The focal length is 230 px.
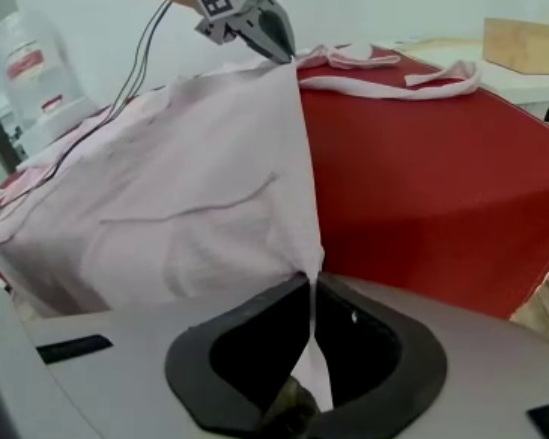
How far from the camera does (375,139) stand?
6.56 inches

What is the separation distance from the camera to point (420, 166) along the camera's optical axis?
13.2cm

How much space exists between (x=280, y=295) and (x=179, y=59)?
0.96 meters

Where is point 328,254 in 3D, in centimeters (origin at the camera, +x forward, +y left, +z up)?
(12.5, -2.9, -2.0)

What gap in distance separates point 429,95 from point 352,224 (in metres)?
0.19

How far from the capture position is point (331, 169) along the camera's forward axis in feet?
0.52

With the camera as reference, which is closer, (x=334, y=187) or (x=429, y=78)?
(x=334, y=187)

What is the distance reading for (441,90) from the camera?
178mm

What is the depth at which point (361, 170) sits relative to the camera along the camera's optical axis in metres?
0.15

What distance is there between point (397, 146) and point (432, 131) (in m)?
0.04

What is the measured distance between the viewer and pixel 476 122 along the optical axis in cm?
14.1

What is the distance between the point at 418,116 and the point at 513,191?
11.5cm

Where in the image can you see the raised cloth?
(182, 173)

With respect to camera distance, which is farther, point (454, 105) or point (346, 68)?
point (346, 68)

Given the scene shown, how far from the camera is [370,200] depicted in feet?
0.42

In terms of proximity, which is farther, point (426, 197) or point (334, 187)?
point (334, 187)

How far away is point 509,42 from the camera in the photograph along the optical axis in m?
0.17

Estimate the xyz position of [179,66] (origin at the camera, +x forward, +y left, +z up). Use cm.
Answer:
(73.6, 39.0, 56.2)
